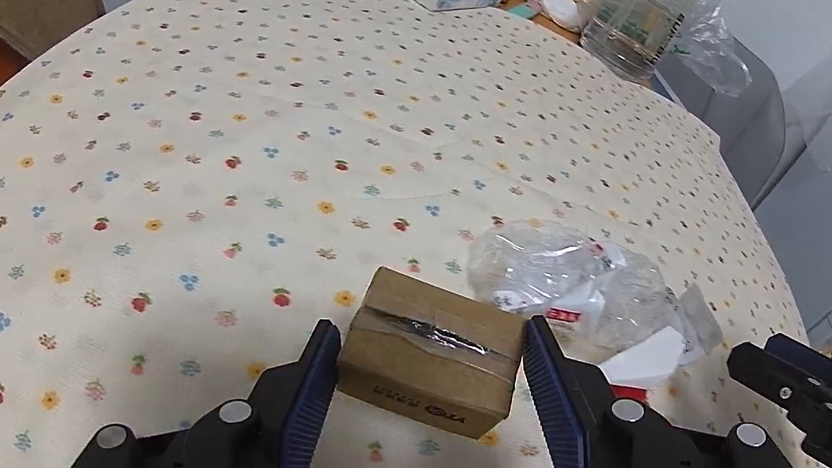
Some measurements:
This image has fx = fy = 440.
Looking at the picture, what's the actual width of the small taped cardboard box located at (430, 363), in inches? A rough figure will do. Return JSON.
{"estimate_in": 2}

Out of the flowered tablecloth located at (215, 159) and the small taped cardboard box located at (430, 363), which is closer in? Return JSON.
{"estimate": "small taped cardboard box"}

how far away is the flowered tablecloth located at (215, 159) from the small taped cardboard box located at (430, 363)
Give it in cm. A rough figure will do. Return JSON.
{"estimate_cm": 15}

